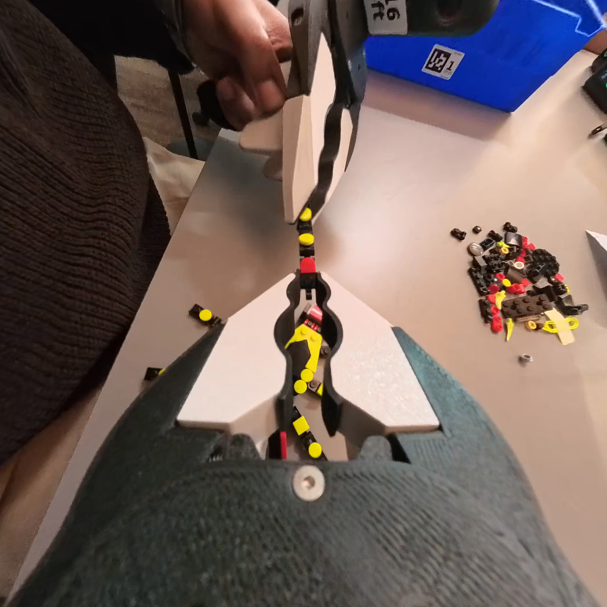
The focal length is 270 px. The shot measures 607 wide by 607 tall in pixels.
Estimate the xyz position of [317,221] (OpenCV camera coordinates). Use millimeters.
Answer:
(13, -76, 244)

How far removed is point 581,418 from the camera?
218 millimetres

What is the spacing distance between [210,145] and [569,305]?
1.281 metres

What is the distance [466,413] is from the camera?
0.066 metres

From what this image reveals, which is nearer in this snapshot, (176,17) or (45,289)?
(45,289)

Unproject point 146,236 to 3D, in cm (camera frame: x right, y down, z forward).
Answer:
(-11.9, -5.2, 20.7)

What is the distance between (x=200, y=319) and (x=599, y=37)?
2.881ft

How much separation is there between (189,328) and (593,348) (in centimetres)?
35.6

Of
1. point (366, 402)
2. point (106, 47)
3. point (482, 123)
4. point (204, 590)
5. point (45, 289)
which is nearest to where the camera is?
point (204, 590)

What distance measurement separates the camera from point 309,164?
149 millimetres

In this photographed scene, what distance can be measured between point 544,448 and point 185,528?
269 millimetres

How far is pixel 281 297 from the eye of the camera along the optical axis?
0.356 ft

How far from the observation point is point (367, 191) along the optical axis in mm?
268

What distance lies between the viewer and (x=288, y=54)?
7.10 inches

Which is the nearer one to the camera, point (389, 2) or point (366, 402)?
point (366, 402)

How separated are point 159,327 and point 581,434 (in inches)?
13.19

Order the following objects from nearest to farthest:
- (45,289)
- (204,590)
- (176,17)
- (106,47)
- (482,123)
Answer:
(204,590) → (45,289) → (176,17) → (106,47) → (482,123)

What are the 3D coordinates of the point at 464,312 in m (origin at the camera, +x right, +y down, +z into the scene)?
(0.144, 0.007, 0.236)

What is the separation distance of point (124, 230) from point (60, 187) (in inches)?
1.48

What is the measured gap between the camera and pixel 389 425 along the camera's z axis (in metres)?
0.064

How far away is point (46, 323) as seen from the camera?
15.1 cm

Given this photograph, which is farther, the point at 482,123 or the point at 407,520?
the point at 482,123

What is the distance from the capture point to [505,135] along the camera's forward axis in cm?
34.7
